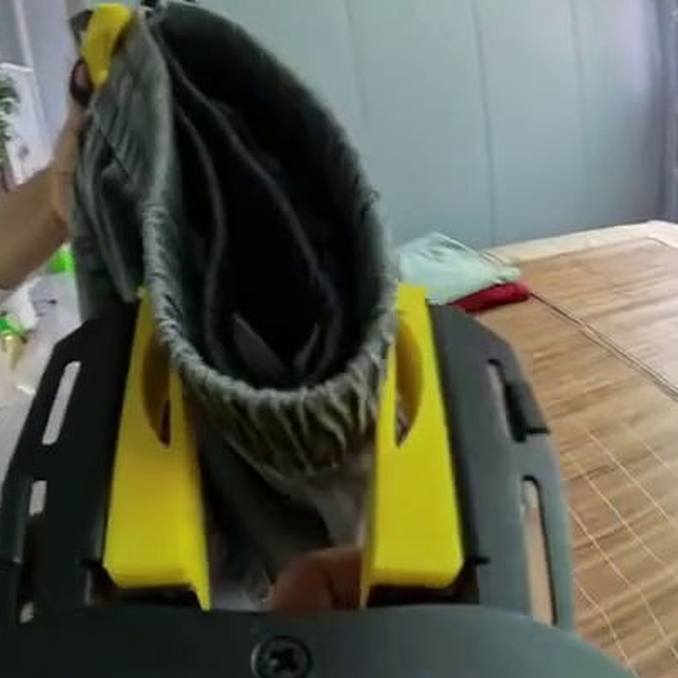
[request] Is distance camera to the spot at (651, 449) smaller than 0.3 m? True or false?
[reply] False
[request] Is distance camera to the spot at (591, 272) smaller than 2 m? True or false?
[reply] True
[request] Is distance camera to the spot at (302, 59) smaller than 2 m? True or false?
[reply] True
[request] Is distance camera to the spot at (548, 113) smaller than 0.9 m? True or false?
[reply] False
